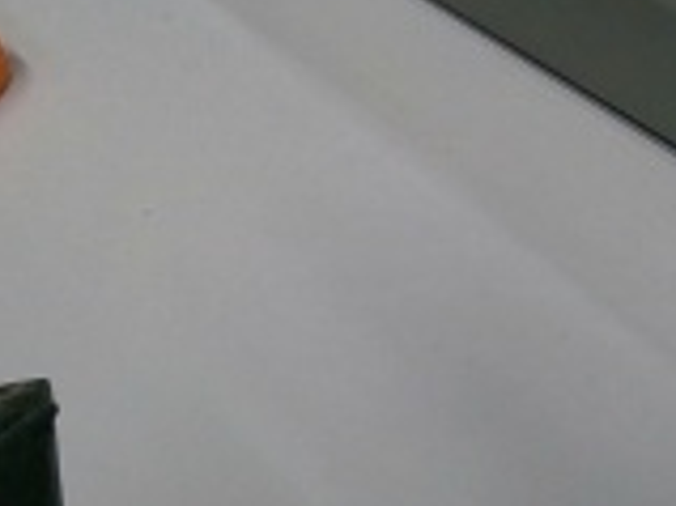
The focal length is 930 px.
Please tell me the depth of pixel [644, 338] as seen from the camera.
16.6 centimetres

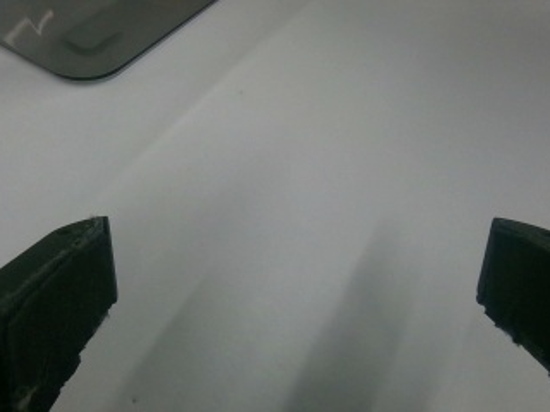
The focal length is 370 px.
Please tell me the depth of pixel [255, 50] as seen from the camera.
19.8 centimetres

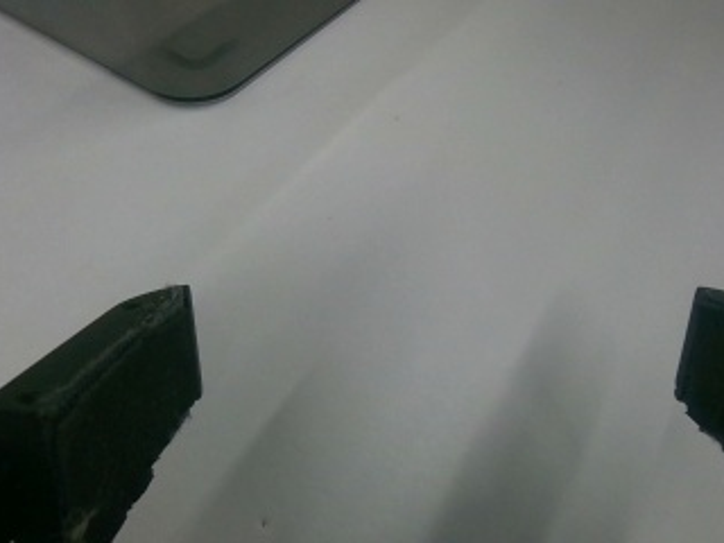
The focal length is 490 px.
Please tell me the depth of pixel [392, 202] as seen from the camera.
15.9 centimetres

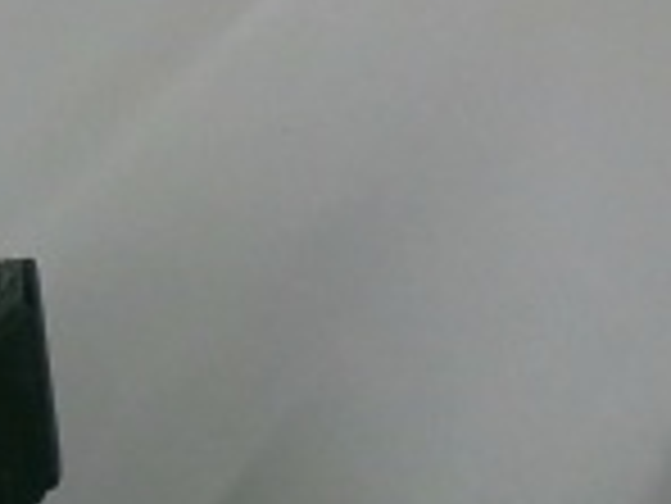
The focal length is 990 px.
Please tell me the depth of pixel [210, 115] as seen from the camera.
15.6 centimetres

